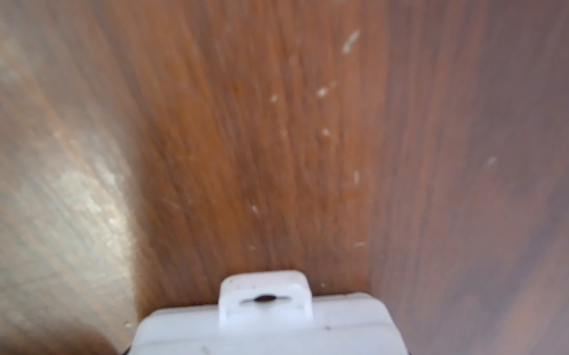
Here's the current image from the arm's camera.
Please tell me the depth of the surface at column 291, row 183 as seen from the camera. Spell it out.
Six centimetres
Work out how far the surface at column 452, row 269 is from the camera's viewpoint. Spell it out.
Nine centimetres
I need to know which is nearer the camera, the surface at column 291, row 252 or the surface at column 68, row 152.
The surface at column 68, row 152
